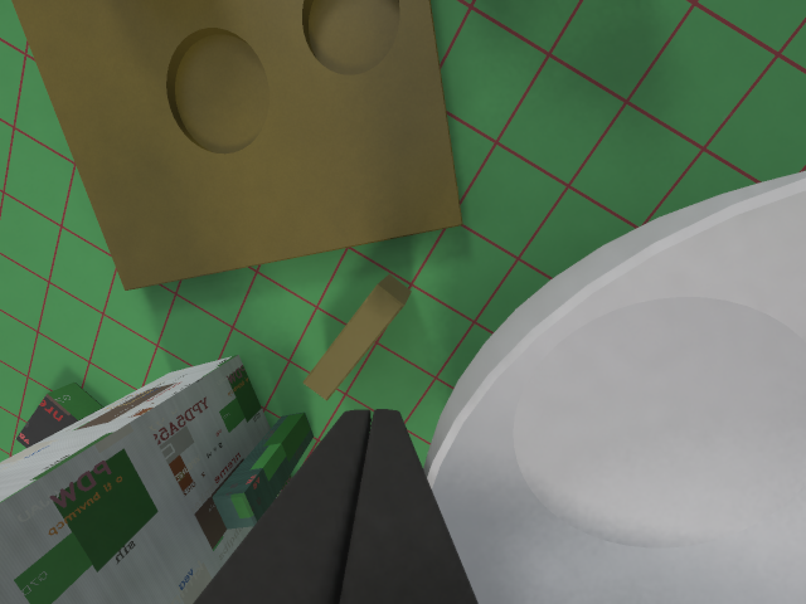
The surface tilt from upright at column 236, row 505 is 90 degrees.
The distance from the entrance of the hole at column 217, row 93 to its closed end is 0.4 centimeters.
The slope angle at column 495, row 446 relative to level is 36 degrees.
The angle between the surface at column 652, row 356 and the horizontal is 0 degrees.
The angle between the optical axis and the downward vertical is 15 degrees.
